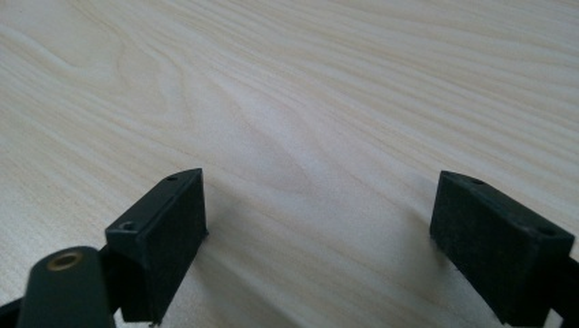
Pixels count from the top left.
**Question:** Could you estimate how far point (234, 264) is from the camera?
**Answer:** About 0.096 meters from the camera.

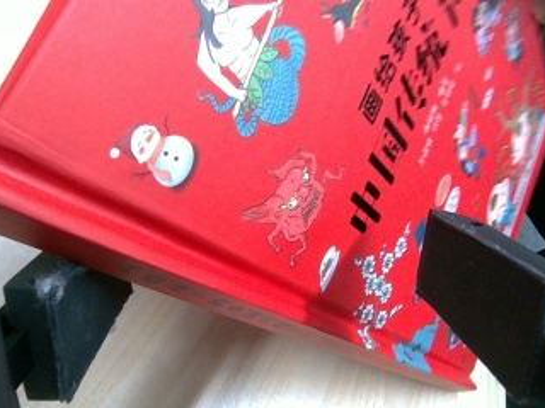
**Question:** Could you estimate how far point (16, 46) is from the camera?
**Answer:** About 0.211 meters from the camera.

